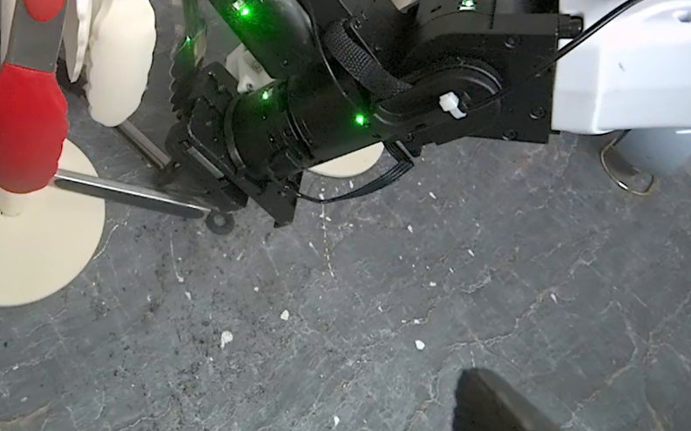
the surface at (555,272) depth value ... 62.9cm
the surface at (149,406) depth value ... 39.3cm
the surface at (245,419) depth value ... 42.2cm
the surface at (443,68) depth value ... 28.9cm
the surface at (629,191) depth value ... 74.5cm
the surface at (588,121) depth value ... 29.7cm
